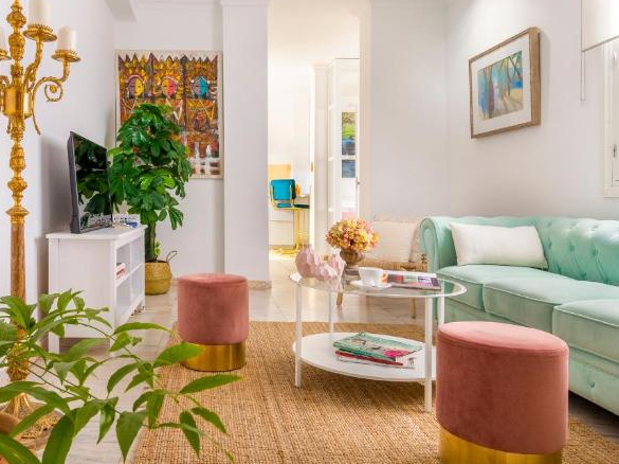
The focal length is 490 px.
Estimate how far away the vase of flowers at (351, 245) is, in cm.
260.2
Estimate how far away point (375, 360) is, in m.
2.170
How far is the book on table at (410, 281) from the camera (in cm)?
222.5
